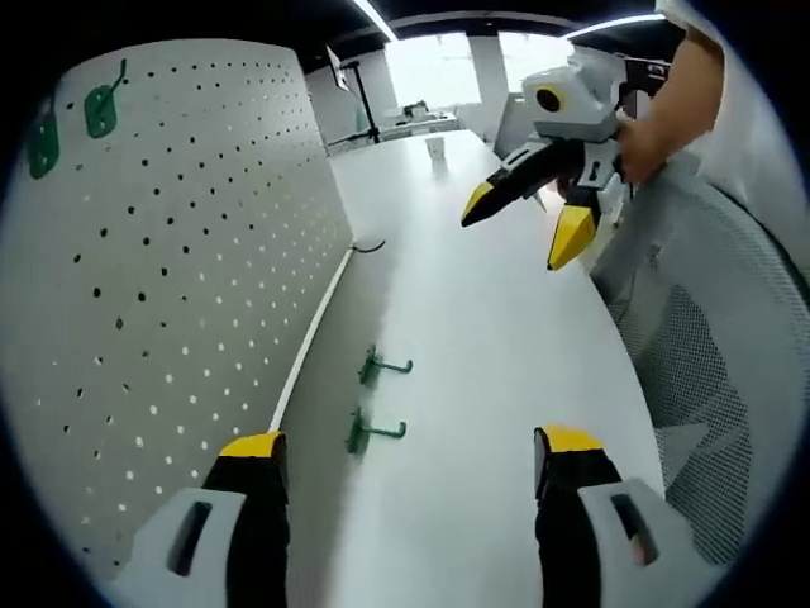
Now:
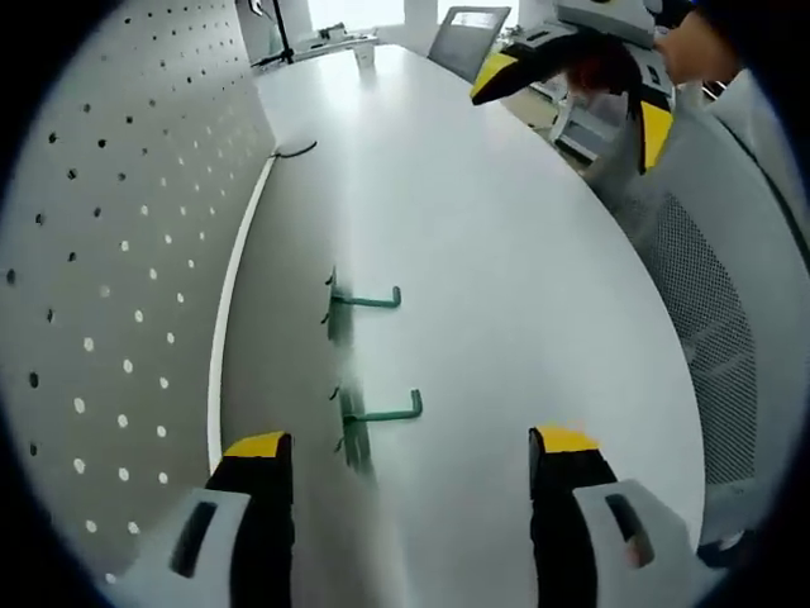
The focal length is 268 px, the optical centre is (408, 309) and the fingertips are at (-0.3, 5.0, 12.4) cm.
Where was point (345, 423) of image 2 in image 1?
[356, 431]
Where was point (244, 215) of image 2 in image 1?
[320, 304]
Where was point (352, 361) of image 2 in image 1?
[372, 401]
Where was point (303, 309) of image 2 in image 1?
[347, 366]
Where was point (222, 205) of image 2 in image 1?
[292, 284]
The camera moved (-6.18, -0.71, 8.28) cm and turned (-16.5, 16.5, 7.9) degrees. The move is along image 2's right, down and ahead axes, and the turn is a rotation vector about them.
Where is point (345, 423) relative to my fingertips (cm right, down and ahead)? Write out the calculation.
Match in image 1: (356, 431)
Lens distortion: too large to triangulate
Depth ≈ 12.8 cm
Right of the camera ≈ -3.2 cm
Down from the camera ≈ 5.9 cm
From the fingertips = (right, down, depth) − fingertips = (-3.2, 5.9, 12.8) − (-0.3, 5.0, 12.4) = (-2.9, 0.9, 0.4) cm
If I closed now, would that point be between the fingertips? maybe
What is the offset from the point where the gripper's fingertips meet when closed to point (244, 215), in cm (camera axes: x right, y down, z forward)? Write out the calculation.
Match in image 1: (320, 304)
Lens distortion: too large to triangulate
Depth ≈ 20.5 cm
Right of the camera ≈ -15.2 cm
Down from the camera ≈ -8.7 cm
From the fingertips = (right, down, depth) − fingertips = (-15.2, -8.7, 20.5) − (-0.3, 5.0, 12.4) = (-14.9, -13.7, 8.1) cm
If I closed now, would that point be between the fingertips? no
